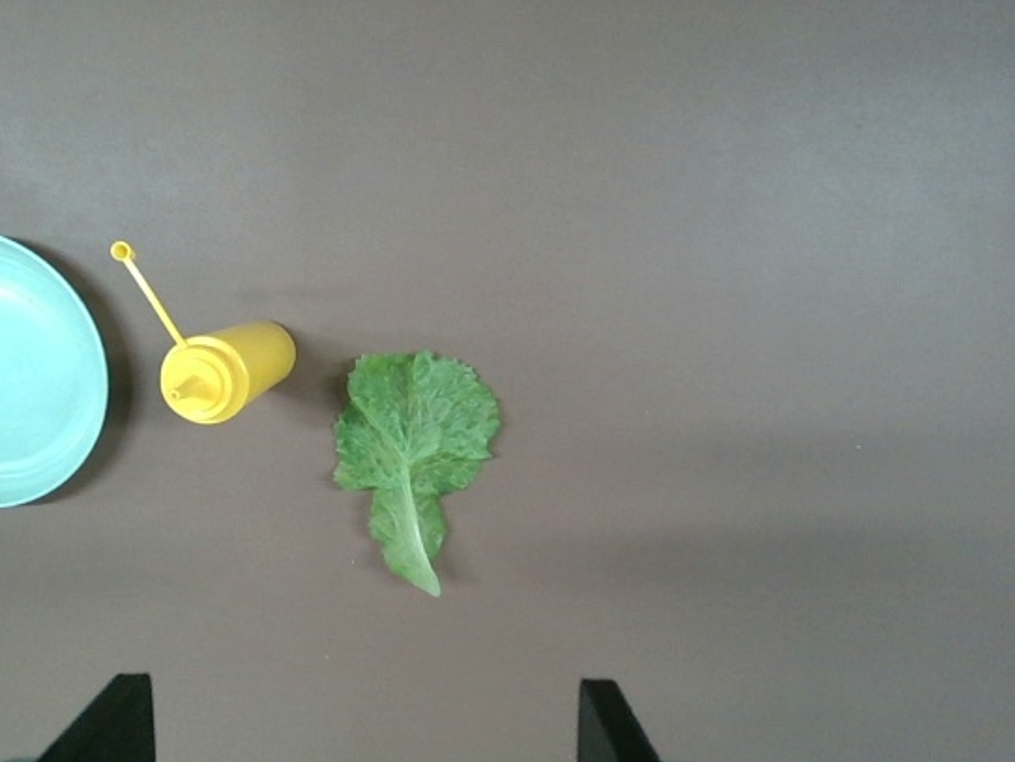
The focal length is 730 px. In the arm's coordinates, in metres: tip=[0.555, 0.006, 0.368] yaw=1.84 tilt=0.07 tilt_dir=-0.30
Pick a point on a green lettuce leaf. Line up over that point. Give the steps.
Green lettuce leaf: at (418, 427)
Where the gripper would land: (419, 430)
Error right in the picture ≈ -0.001 m
Error up in the picture ≈ 0.001 m
Picture right, in the arm's axes = (cos(yaw), sin(yaw)) = (cos(1.84), sin(1.84)) = (-0.266, 0.964)
Picture up, in the arm's axes = (-sin(yaw), cos(yaw)) = (-0.964, -0.266)
Move = error right · picture right + error up · picture up = -0.001 · (-0.266, 0.964) + 0.001 · (-0.964, -0.266) = (-0.001, -0.001) m
Target = tip + move = (0.555, 0.006) + (-0.001, -0.001) = (0.554, 0.005) m
Length of the move = √((-0.001)² + (-0.001)²) = 0.001 m
Lined up already (within 0.02 m)? 0.001 < 0.02, so yes
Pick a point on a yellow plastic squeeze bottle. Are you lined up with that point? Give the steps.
Yellow plastic squeeze bottle: at (218, 371)
Where the gripper would land: (419, 430)
Error right in the picture ≈ -0.099 m
Error up in the picture ≈ 0.053 m
Picture right, in the arm's axes = (cos(yaw), sin(yaw)) = (cos(1.84), sin(1.84)) = (-0.266, 0.964)
Picture up, in the arm's axes = (-sin(yaw), cos(yaw)) = (-0.964, -0.266)
Move = error right · picture right + error up · picture up = -0.099 · (-0.266, 0.964) + 0.053 · (-0.964, -0.266) = (-0.025, -0.110) m
Target = tip + move = (0.555, 0.006) + (-0.025, -0.110) = (0.530, -0.104) m
Length of the move = √((-0.025)² + (-0.110)²) = 0.113 m
Lined up (within 0.02 m)? 0.113 ≥ 0.02, so no
